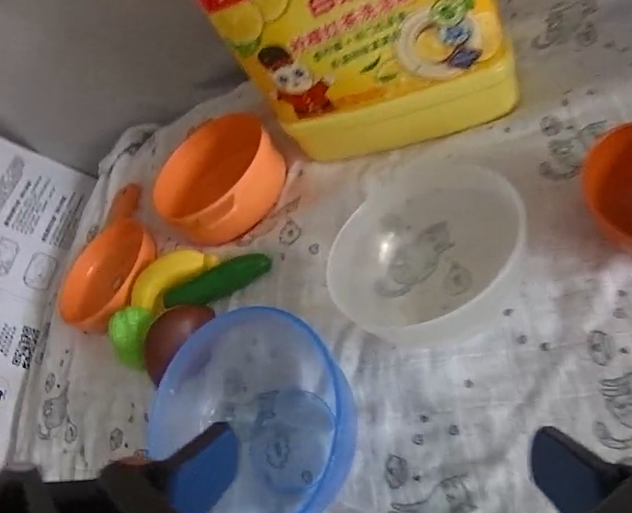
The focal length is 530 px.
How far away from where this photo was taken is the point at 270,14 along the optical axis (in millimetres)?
251

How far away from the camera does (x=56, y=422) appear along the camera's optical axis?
34.5 centimetres

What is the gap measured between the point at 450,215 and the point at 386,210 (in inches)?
1.30

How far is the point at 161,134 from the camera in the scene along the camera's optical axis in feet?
1.512

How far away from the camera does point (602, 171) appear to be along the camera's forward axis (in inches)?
8.34

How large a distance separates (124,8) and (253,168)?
240 mm

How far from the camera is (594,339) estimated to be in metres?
0.200

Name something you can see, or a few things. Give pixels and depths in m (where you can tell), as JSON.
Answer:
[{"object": "light orange bowl", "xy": [218, 176]}, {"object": "clear blue bowl", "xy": [255, 425]}, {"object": "clear white bowl", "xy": [425, 255]}, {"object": "orange pan", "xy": [104, 277], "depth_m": 0.394}]

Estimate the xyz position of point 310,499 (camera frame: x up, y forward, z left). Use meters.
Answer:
(-0.089, 0.182, 0.004)

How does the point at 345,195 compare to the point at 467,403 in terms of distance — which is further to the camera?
the point at 345,195

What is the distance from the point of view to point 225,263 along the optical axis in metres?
0.313

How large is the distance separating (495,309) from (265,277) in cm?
14.0

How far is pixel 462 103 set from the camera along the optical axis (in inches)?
11.20

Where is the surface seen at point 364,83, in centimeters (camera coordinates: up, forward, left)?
(9.5, 27.9, -2.4)

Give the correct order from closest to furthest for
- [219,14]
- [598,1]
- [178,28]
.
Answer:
[219,14]
[598,1]
[178,28]

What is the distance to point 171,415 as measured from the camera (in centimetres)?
23.8

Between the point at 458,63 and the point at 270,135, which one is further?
the point at 270,135

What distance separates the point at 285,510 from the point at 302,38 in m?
0.232
